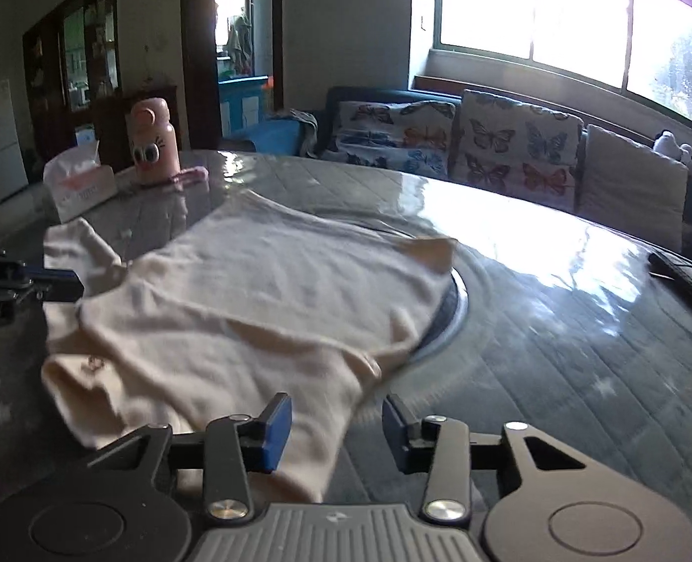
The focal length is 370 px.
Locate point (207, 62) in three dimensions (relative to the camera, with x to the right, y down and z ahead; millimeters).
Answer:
(-1027, -1693, 2344)

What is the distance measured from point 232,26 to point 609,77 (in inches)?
143.25

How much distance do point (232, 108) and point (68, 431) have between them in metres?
3.506

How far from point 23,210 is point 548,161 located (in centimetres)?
428.5

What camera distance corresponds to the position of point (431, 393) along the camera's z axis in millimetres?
237

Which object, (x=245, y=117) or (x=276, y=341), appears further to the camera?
(x=245, y=117)

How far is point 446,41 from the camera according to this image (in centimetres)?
221.9

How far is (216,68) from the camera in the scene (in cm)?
242.8

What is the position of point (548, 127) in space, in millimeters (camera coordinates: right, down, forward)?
(946, -738, 1453)

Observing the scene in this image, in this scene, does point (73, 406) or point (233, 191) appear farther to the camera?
point (233, 191)

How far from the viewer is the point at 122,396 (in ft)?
0.653

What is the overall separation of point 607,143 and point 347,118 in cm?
132.2

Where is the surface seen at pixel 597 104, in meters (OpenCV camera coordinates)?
(1.686, -1.232, 1.870)

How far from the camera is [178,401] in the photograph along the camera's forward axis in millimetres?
208

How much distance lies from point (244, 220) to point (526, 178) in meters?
1.531

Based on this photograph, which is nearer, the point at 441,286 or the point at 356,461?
the point at 356,461

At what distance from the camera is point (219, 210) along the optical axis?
1.439 feet

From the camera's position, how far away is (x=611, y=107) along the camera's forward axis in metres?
1.832

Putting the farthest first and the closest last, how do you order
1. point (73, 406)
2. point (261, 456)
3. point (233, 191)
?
point (233, 191) > point (73, 406) > point (261, 456)

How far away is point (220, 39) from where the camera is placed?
10.353ft

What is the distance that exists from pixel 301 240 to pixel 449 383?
0.765ft

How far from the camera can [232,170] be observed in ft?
2.061

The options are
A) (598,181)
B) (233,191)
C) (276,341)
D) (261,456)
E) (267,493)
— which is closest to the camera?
(261,456)
